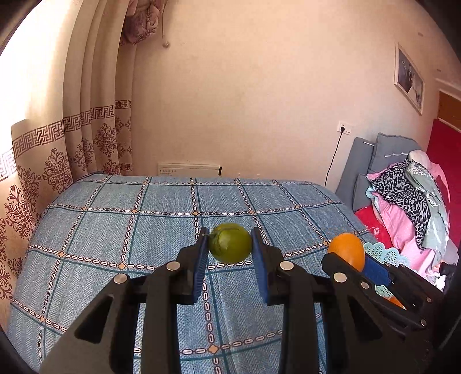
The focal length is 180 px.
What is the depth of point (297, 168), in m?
1.289
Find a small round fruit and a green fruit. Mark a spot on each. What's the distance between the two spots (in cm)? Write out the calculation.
Small round fruit: pixel (346, 244), depth ≈ 11.8 cm
Green fruit: pixel (229, 242), depth ≈ 10.7 cm
Difference across the image ≈ 9.7 cm
Depth difference = 11.8 - 10.7 = 1.1 cm
Straight-line distance = √(difference across the image² + depth difference²) = √(9.7² + 1.1²) = 9.8 cm
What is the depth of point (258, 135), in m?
1.107
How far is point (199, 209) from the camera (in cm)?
37.4
